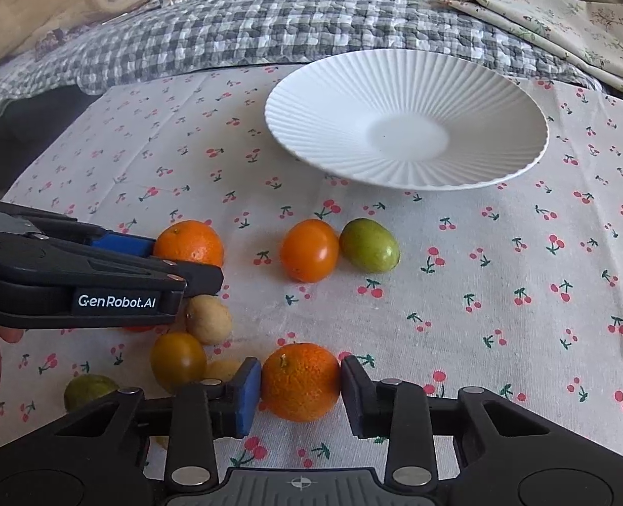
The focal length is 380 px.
1. Camera distance of the tangerine seen at 300,388? Measure in cm. Format: JSON
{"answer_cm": 12.9}
2. How far into the scene is the white ribbed plate seen at 408,123, counting from the camera? Measure in cm. Format: JSON
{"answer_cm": 29.8}
3. From this vantage point, how far off is the cherry-print cloth seen at 555,310? Measure in cm. Format: JSON
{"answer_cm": 18.0}
4. Depth reading at the spot at pixel 376,96? Measure in cm. Format: JSON
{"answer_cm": 31.2}
5. Report the depth value at the spot at pixel 220,306. Measure in cm. Format: JSON
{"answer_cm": 19.0}
6. What's the camera depth reading for the spot at pixel 505,454? Measure in cm. Format: JSON
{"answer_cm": 5.6}
7. I want to know how far the spot at pixel 21,184 is from the camera. Measure in cm. Format: JSON
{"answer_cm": 34.5}
